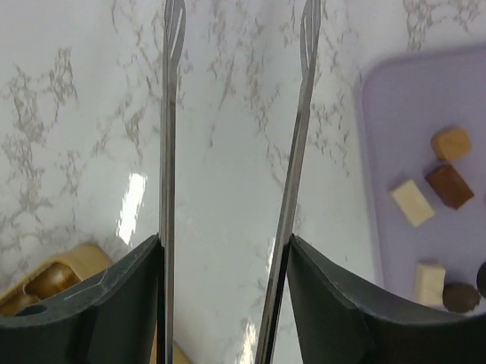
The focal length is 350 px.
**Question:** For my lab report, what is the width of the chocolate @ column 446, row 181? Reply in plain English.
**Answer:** About 2.4 centimeters across.

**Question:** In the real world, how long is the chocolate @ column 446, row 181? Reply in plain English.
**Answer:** Best guess, 3.8 centimeters.

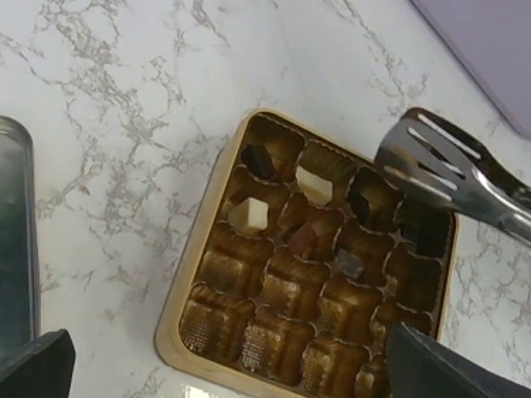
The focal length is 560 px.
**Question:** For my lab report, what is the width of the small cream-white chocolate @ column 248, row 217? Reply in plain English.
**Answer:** About 2.6 centimeters across.

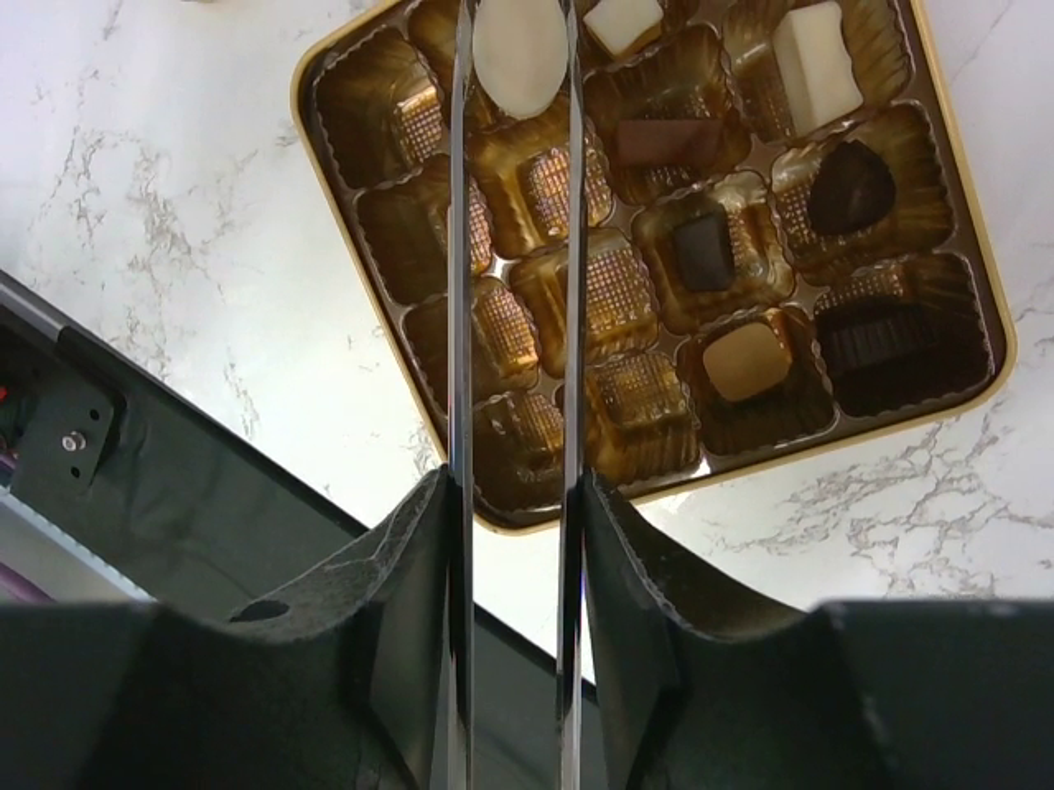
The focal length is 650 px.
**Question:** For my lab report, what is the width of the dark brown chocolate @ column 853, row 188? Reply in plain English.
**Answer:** About 2.5 centimeters across.

